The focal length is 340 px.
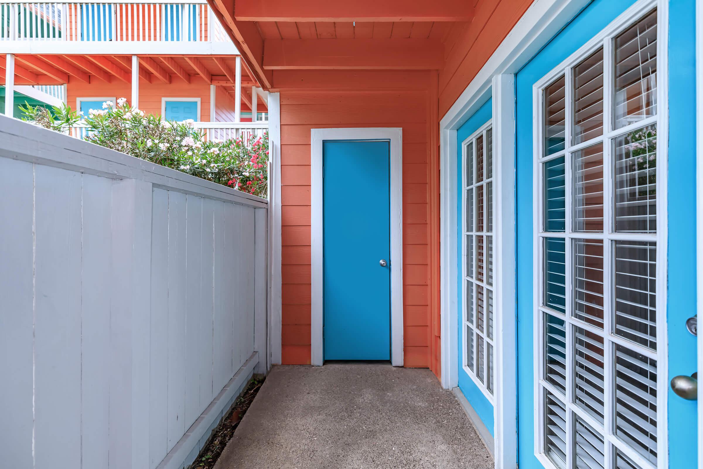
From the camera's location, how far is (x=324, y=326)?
287cm

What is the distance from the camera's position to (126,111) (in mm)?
2348

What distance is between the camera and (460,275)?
93.8 inches

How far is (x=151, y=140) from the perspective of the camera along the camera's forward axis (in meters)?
2.25

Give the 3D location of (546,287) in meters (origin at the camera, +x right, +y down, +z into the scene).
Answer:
(0.76, 0.21, 1.34)

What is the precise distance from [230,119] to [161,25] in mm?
1924

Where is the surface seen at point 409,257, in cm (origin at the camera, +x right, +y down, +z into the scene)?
(48, 19, 284)

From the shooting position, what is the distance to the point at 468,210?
2.21 m

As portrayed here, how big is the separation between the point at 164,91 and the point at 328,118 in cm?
422

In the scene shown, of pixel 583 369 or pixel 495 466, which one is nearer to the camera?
pixel 583 369

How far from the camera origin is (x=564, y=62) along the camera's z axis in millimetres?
1200

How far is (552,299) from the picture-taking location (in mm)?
1300

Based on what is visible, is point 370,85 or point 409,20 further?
point 370,85

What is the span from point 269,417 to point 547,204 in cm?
190

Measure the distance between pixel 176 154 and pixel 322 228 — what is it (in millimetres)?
1200

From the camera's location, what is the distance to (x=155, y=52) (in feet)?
14.9

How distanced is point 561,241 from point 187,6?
229 inches

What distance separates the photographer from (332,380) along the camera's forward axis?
2570 millimetres

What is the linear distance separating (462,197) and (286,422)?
5.83ft

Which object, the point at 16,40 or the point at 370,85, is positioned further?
the point at 16,40

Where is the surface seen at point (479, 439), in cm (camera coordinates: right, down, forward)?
(69, 111, 184)

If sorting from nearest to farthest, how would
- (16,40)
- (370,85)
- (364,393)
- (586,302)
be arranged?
(586,302)
(364,393)
(370,85)
(16,40)

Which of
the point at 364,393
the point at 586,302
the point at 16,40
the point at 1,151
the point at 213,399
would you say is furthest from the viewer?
the point at 16,40
